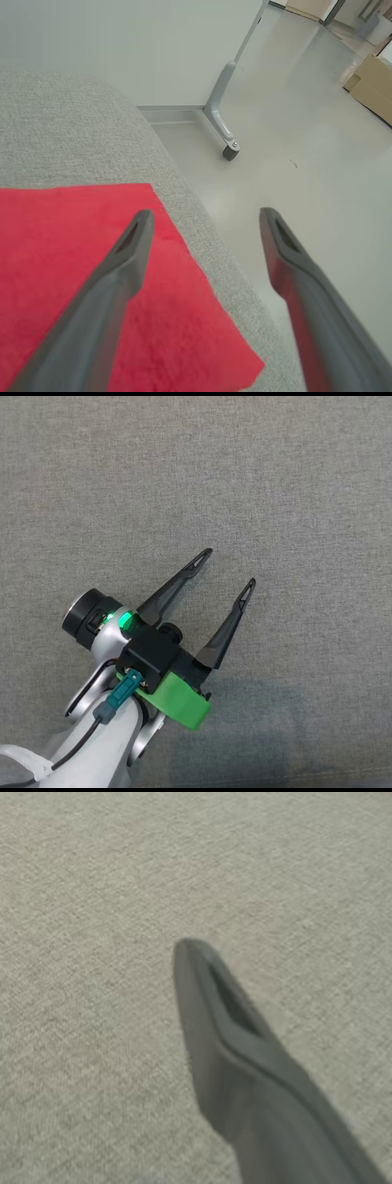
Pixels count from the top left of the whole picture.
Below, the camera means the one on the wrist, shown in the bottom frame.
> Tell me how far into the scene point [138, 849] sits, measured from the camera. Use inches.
10.4
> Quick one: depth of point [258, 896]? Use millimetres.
253
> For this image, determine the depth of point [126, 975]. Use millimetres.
197
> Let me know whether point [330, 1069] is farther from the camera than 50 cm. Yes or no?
No
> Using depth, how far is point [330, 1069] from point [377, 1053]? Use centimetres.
2.0
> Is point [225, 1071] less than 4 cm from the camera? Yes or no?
No
